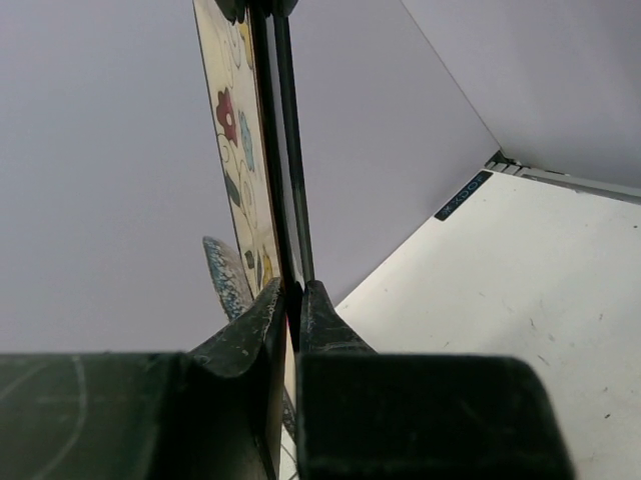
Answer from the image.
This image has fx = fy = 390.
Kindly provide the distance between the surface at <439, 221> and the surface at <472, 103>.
~19.2 cm
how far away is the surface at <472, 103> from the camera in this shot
~61.6 cm
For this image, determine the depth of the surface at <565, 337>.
~36.3 cm
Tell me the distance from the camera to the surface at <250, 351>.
~7.9 cm
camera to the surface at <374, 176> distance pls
~63.0 cm
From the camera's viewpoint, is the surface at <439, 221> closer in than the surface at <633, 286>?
no
